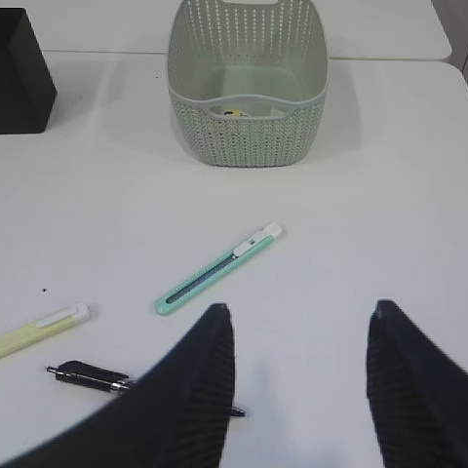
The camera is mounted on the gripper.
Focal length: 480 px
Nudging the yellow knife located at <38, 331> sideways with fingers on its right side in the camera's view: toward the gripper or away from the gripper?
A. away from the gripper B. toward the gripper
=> A
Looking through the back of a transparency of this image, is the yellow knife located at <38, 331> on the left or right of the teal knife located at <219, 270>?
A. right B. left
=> A
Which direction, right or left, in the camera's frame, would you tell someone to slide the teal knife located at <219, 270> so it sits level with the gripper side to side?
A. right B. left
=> A
